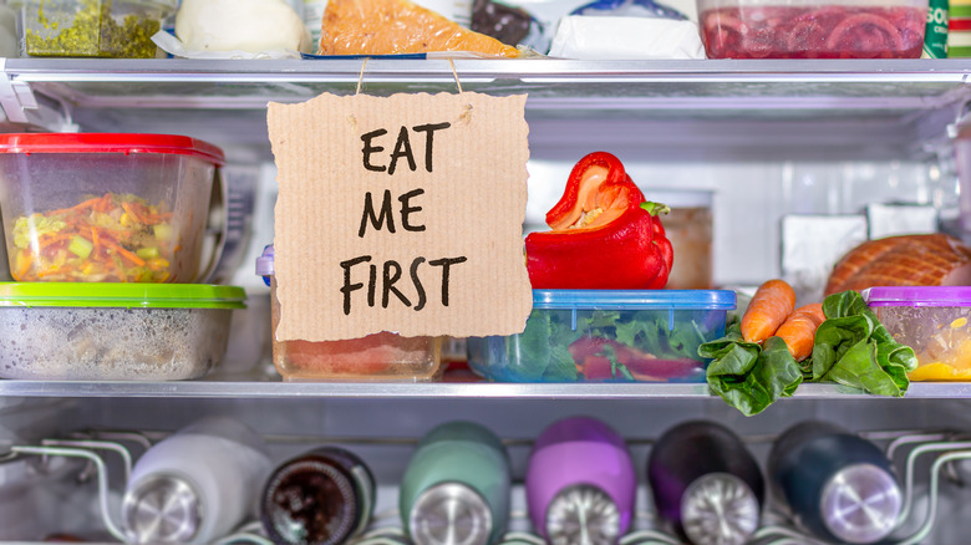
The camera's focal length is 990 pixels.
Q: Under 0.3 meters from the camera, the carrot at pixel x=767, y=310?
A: nope
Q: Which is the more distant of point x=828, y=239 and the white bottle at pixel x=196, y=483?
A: Point x=828, y=239, by depth.
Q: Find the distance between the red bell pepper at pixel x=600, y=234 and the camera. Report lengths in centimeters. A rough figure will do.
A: The red bell pepper at pixel x=600, y=234 sits about 65 centimeters away.
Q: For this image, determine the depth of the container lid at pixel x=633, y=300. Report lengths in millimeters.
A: It's roughly 646 millimeters from the lens.
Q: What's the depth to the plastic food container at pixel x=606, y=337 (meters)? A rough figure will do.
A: Somewhere near 0.65 meters.
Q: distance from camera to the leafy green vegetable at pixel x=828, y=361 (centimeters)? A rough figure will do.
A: The leafy green vegetable at pixel x=828, y=361 sits about 64 centimeters away.
